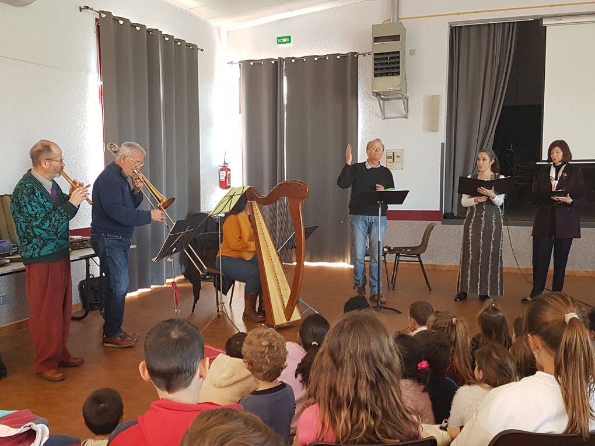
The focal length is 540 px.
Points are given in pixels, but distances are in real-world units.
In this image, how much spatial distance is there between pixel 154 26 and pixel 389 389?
17.9 feet

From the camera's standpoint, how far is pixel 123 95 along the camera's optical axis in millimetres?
5273

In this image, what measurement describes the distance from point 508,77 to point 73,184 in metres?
5.41

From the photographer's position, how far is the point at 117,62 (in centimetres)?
520

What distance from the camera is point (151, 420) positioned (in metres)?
1.29

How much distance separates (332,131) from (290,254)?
8.86 ft

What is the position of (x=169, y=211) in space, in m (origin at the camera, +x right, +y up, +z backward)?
(-1.44, 0.12, -6.09)

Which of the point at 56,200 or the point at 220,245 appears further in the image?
the point at 220,245

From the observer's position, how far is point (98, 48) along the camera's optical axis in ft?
16.9

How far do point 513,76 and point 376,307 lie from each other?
3784 mm

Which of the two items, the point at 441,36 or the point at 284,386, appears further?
the point at 441,36

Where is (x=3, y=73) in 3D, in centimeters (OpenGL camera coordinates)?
(-231, 118, -426)

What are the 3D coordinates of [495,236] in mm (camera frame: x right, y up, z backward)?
(1790, -127, -4898)

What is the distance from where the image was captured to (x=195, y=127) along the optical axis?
6.54 metres

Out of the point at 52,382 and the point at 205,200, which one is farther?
the point at 205,200

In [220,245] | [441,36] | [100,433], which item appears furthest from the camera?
[441,36]

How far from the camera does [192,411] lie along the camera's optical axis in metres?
1.30

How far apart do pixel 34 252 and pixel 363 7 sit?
531 centimetres

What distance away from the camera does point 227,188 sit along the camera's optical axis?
7.39 metres

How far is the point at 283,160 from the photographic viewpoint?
7.28m

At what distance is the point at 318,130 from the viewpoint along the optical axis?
7082 mm

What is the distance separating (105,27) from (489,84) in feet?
14.6

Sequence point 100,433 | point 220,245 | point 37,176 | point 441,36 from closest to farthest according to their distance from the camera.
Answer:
point 100,433, point 37,176, point 220,245, point 441,36
